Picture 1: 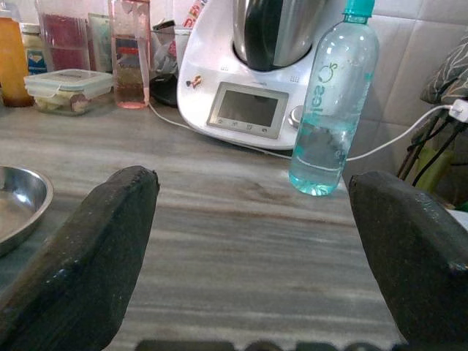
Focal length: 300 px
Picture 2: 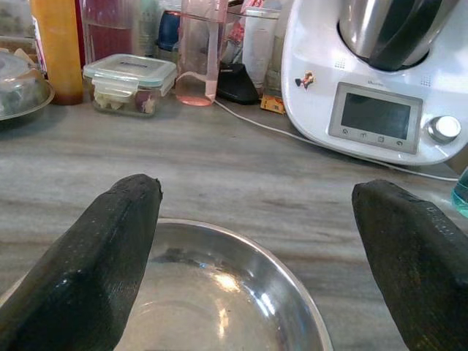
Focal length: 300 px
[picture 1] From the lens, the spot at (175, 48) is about 68.6 cm away.
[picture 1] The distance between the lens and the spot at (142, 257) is 8.5 cm.
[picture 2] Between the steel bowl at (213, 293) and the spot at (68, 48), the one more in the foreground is the steel bowl at (213, 293).
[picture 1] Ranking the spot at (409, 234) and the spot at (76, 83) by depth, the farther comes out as the spot at (76, 83).
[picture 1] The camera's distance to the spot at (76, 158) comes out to 40.6 cm.
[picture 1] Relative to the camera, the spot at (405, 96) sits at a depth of 72.4 cm.
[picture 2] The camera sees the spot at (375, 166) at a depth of 43.1 cm.
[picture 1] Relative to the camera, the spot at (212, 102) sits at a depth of 50.7 cm.
